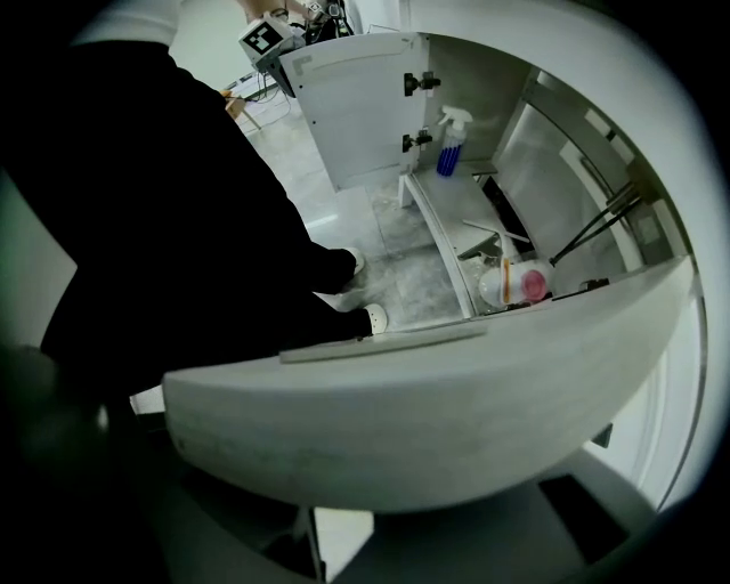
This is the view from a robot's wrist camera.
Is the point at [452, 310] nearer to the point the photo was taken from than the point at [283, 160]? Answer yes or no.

yes

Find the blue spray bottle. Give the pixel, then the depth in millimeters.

[451, 142], 376 millimetres

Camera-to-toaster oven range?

not in this picture

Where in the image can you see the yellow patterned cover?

yellow patterned cover not found

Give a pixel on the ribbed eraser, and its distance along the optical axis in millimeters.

not in view

